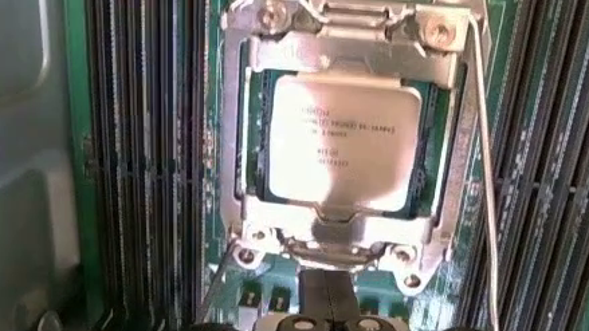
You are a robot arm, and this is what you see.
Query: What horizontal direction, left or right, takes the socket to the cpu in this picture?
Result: Right
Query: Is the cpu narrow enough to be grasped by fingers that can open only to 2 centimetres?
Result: No
